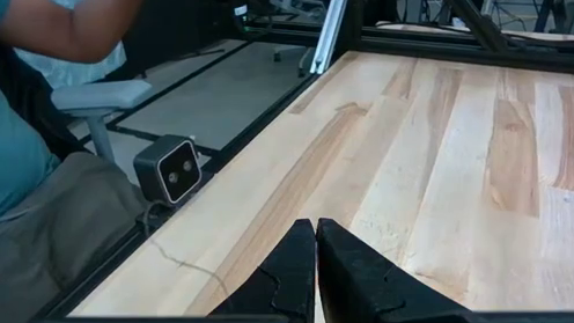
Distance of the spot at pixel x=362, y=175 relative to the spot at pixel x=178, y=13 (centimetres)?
302.4
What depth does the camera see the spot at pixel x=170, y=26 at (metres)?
2.949
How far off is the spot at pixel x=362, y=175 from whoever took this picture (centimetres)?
35.2
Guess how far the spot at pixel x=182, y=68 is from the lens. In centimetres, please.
306.7
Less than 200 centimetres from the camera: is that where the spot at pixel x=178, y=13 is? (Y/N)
N
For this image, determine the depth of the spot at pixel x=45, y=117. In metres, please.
0.774
